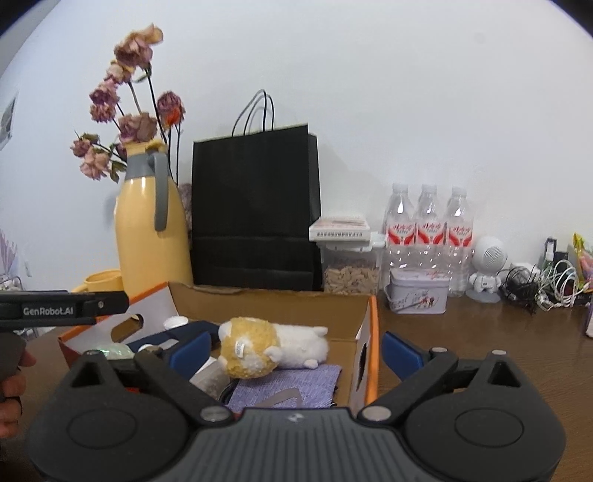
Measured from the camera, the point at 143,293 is 37.1 centimetres away.
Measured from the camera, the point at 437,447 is 4.1 centimetres away.
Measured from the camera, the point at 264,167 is 48.1 centimetres away.
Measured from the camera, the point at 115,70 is 37.1 centimetres away.
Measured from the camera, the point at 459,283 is 49.8 centimetres away.
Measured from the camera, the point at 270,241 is 50.5 centimetres away.
